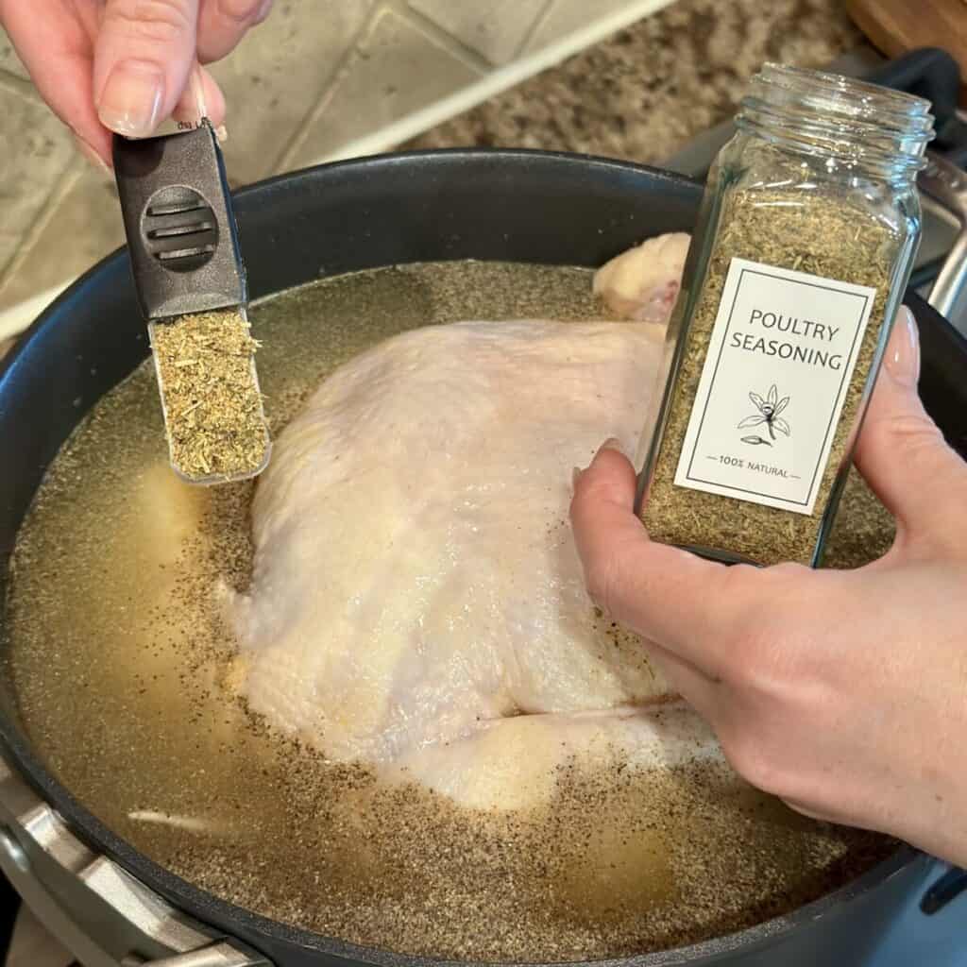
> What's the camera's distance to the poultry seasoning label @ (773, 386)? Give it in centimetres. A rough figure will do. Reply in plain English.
The poultry seasoning label @ (773, 386) lies at roughly 37 centimetres from the camera.
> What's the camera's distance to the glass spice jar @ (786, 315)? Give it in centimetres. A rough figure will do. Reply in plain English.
The glass spice jar @ (786, 315) lies at roughly 36 centimetres from the camera.
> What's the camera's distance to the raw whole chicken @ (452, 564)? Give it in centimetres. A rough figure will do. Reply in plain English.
The raw whole chicken @ (452, 564) lies at roughly 45 centimetres from the camera.
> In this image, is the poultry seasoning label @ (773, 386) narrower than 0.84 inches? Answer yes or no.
no
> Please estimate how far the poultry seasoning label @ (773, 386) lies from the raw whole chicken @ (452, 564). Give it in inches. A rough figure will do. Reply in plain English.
The actual distance between the poultry seasoning label @ (773, 386) and the raw whole chicken @ (452, 564) is close to 5 inches.
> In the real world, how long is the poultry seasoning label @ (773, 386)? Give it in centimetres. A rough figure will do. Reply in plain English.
The physical length of the poultry seasoning label @ (773, 386) comes to roughly 5 centimetres.
